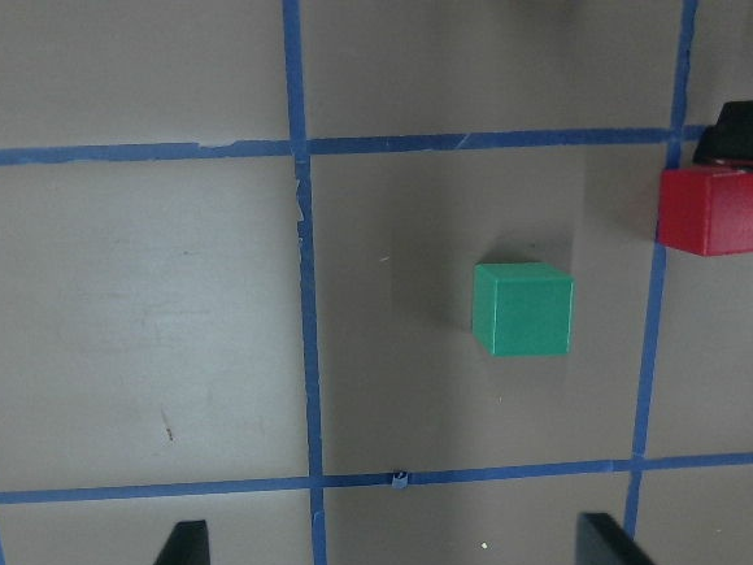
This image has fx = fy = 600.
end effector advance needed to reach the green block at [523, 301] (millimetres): 216
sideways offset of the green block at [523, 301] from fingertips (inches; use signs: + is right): 3.9
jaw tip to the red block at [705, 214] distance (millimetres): 305
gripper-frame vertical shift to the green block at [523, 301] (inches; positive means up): 1.7
